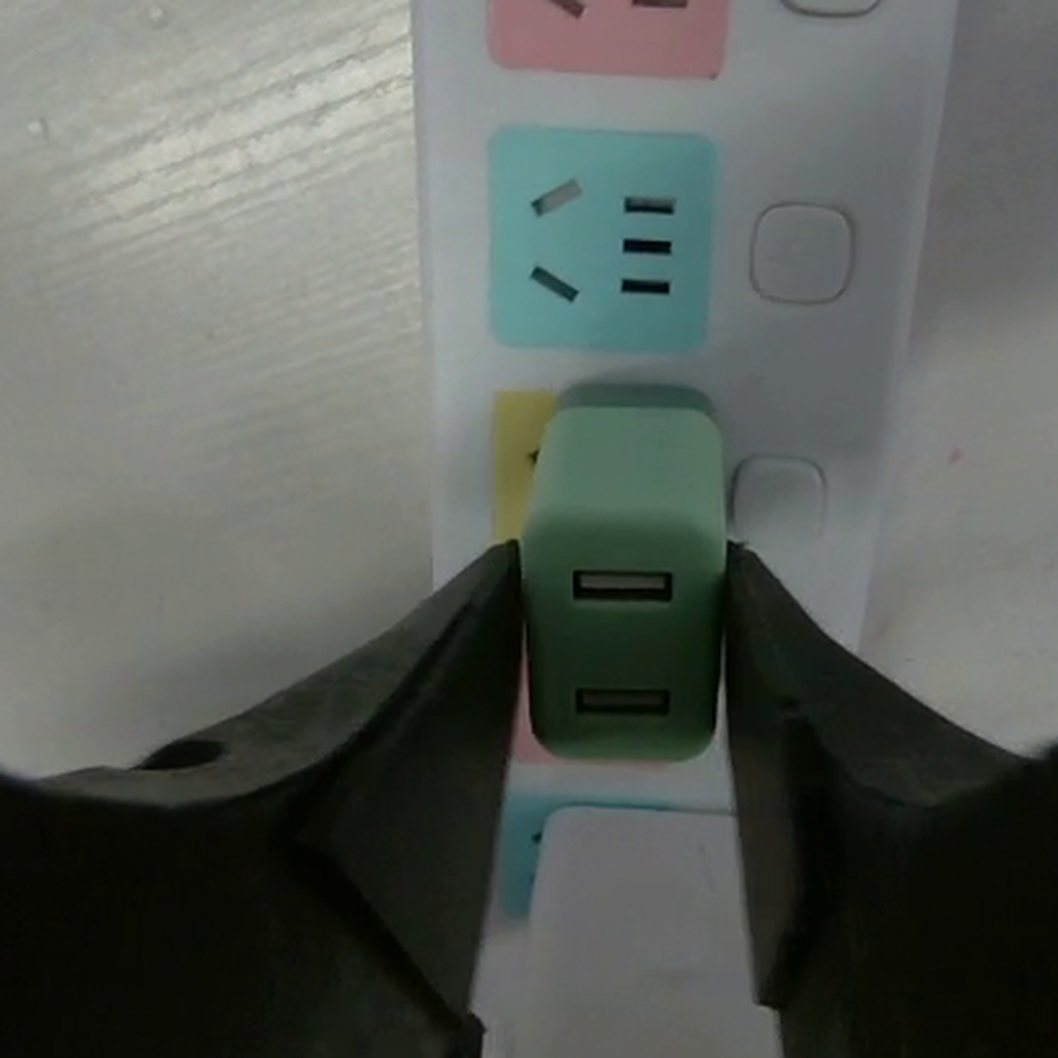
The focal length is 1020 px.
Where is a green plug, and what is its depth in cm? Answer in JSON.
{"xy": [623, 613], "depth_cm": 13.4}
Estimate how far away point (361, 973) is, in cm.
7.3
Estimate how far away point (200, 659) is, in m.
0.222
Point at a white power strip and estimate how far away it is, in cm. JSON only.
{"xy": [688, 167], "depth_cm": 14.9}
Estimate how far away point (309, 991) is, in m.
0.066
